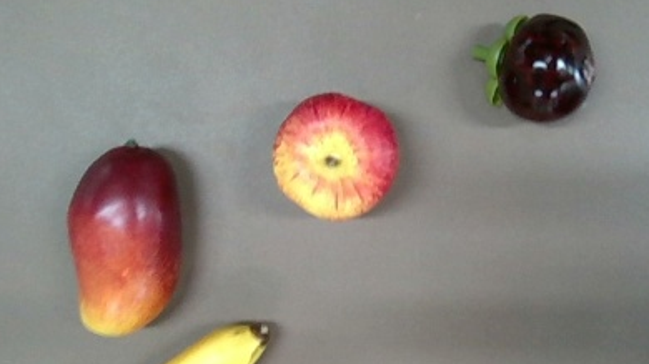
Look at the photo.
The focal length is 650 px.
the apple near (336, 145) measured width ... 7.0 centimetres.
the dark maroon fruit near (541, 65) - width ... 6.1 centimetres.
depth reading for the dark maroon fruit near (541, 65) ... 36.5 centimetres.
the dark maroon fruit near (541, 65)–the apple near (336, 145) distance ... 12.5 centimetres.
